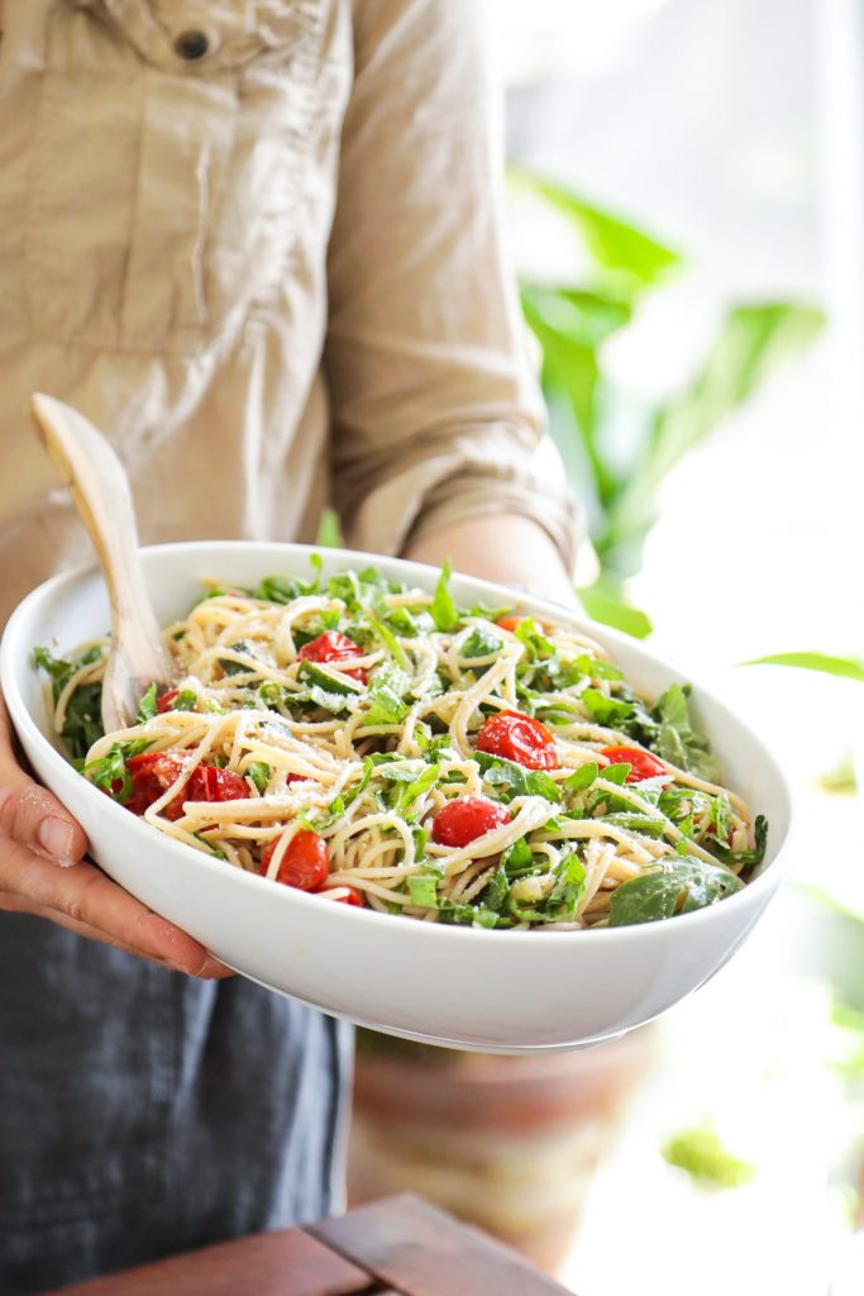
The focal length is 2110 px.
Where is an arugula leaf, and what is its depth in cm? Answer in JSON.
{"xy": [669, 891], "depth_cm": 74.2}
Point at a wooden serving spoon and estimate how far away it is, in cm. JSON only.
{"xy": [113, 556], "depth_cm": 88.4}
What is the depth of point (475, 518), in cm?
103.1
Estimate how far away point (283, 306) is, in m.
0.99
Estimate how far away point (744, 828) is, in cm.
81.1
